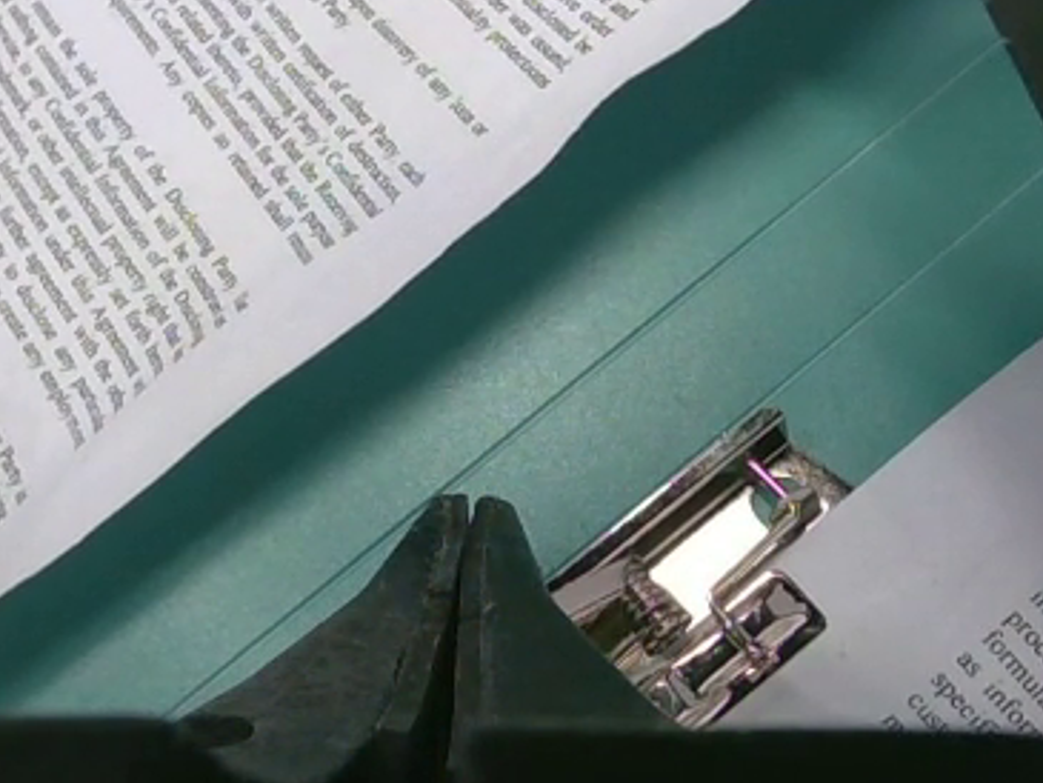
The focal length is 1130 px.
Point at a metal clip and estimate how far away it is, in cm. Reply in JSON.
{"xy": [678, 592], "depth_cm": 15.7}
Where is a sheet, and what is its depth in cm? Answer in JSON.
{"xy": [32, 92], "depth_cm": 20.9}
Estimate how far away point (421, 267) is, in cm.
18.2
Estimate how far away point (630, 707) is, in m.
0.080
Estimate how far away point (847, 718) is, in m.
0.148
